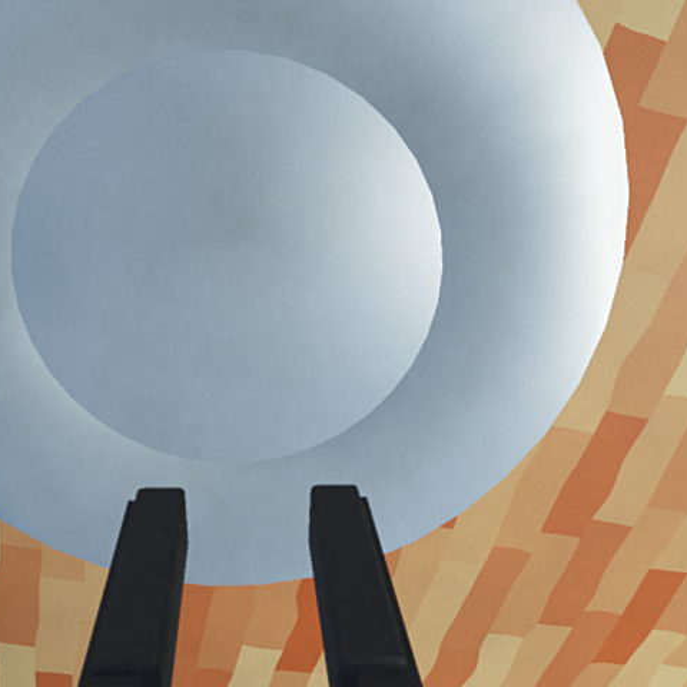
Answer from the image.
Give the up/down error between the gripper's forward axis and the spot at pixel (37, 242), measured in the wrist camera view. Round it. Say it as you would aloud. two centimetres up
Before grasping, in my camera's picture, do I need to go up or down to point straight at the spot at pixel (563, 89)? up
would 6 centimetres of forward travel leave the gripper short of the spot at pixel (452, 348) yes
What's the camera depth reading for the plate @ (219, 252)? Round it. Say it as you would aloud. eighteen centimetres
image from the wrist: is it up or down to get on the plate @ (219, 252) up
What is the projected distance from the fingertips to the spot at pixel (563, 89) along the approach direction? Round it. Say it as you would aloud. nine centimetres
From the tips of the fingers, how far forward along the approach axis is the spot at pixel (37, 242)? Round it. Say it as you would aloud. ten centimetres
